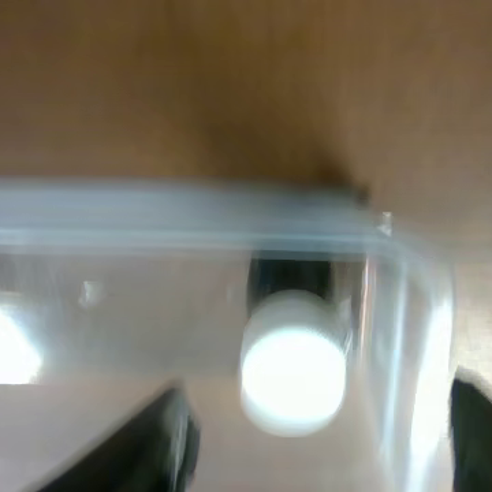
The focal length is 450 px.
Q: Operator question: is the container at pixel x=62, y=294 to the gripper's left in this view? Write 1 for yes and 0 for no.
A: 1
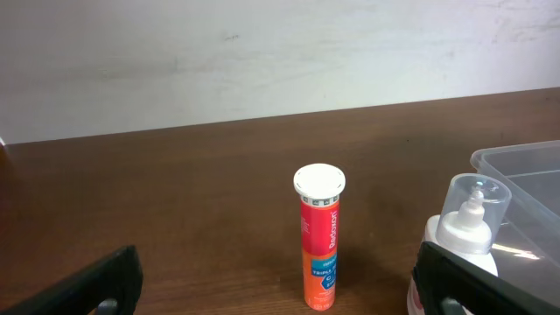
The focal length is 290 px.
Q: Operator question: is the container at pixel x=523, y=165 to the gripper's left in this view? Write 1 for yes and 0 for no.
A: 0
